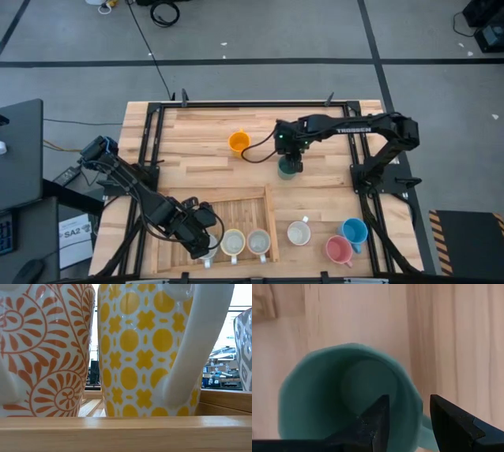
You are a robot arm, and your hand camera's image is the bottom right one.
- Is the dark green mug at 328,403 located on the left relative to the gripper in this image? True or false?
- true
- Question for the scene: gripper goes 90 millimetres ahead in its facing direction — is the dark green mug at 328,403 still beyond it? True or false?
- false
- Homework: in the wrist camera image, how far above or below the gripper axis is the dark green mug at 328,403? Roughly is fine. Say it as you would aloud.
- down: twenty-nine millimetres
